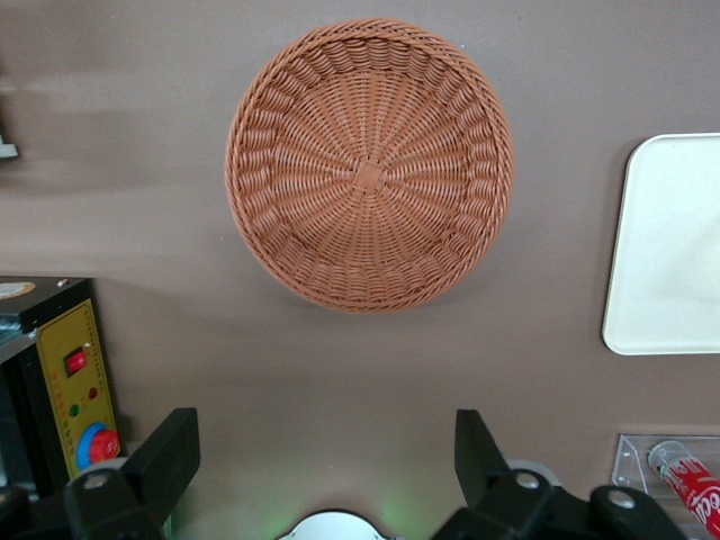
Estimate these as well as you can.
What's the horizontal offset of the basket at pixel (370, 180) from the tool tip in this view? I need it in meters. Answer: Seen from the wrist camera, the basket at pixel (370, 180) is offset from the fingertips by 0.023 meters to the right.
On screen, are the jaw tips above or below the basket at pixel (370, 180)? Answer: In the shot, the jaw tips are below the basket at pixel (370, 180).
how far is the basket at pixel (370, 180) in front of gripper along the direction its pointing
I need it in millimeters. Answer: The forward offset of the basket at pixel (370, 180) from the gripper's fingertips along the gripper's pointing direction is 344 millimeters.
